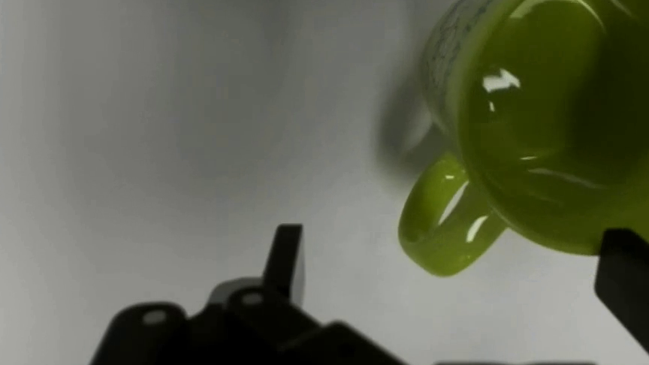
Question: Estimate the distance between the camera and pixel x=103, y=290.
Answer: 11.0 inches.

Question: Estimate the distance between the camera and pixel x=500, y=317.
Answer: 10.7 inches.

Question: Estimate the distance between the camera and pixel x=182, y=113.
Answer: 9.9 inches.

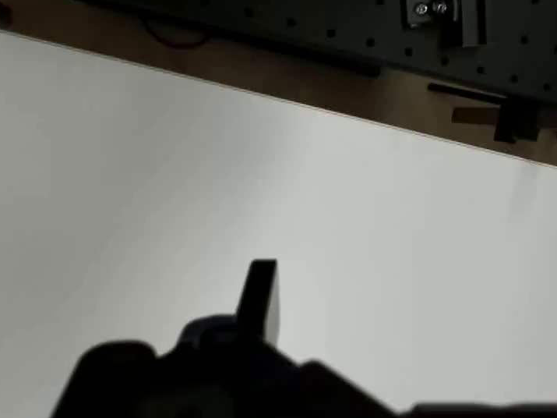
Question: Estimate the distance between the camera and pixel x=343, y=243.
Answer: 19.2 inches.

Question: Estimate the distance between the camera and pixel x=108, y=327.
Answer: 18.8 inches.

Question: Estimate the distance between the camera and pixel x=535, y=226.
Answer: 20.0 inches.

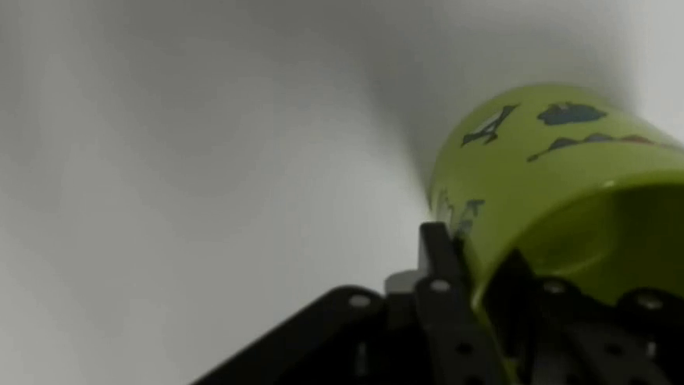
Question: Estimate the distance between the camera and pixel x=461, y=199.
Answer: 6.7 inches.

Question: Estimate the distance between the camera and pixel x=210, y=381.
Answer: 3.8 inches.

Question: Estimate the distance between the camera and pixel x=520, y=115.
Answer: 7.2 inches.

